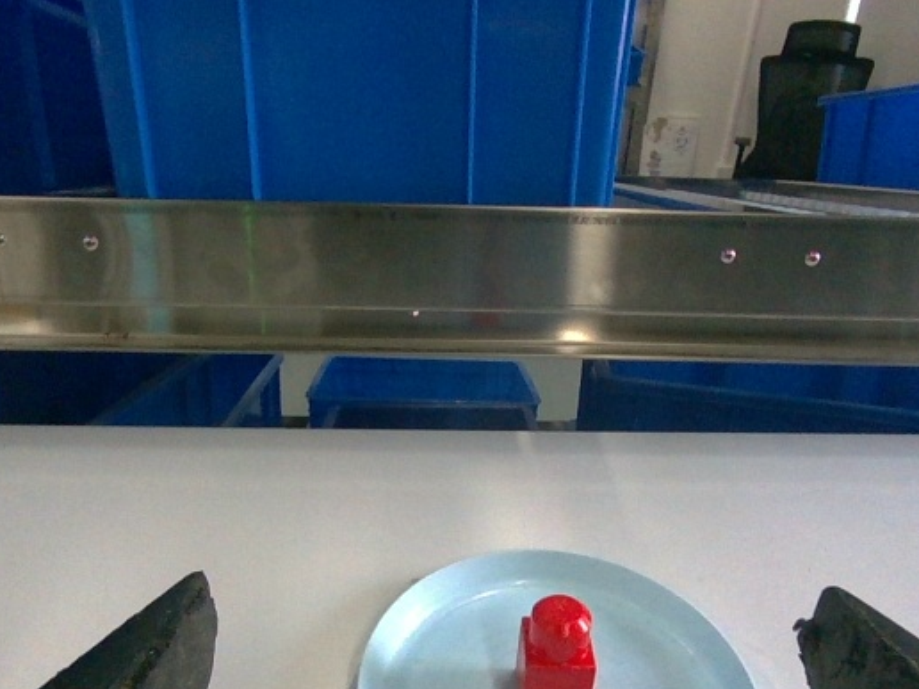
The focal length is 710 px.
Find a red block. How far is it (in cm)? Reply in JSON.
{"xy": [558, 652], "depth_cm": 30.8}
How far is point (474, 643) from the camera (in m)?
0.36
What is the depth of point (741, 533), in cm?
46.2
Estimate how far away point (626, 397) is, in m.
0.82
